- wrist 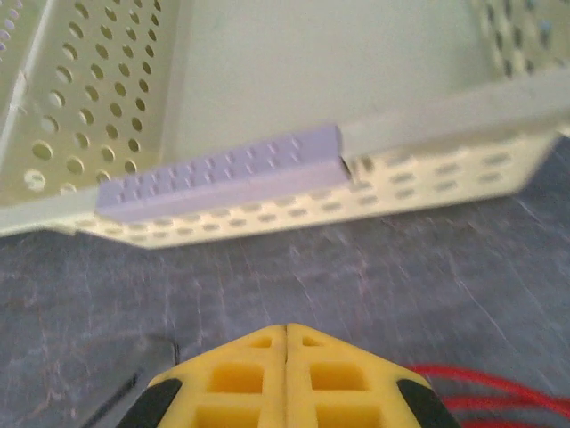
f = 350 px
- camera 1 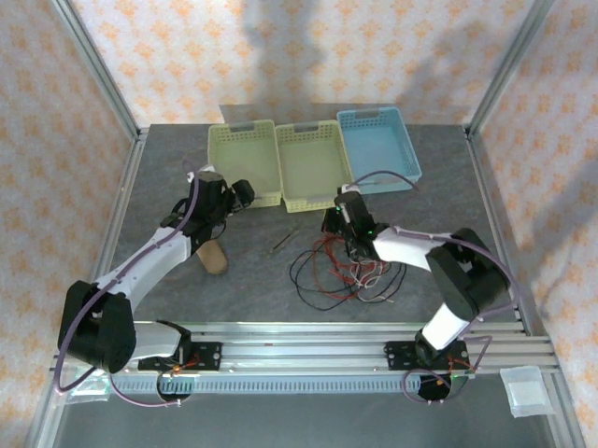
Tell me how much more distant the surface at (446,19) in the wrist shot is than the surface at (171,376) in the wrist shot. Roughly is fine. around 0.11m
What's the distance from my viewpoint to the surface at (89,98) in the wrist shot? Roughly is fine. around 0.19m
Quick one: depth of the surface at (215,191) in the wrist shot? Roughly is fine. around 0.10m
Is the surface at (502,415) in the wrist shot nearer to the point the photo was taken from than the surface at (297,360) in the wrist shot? no
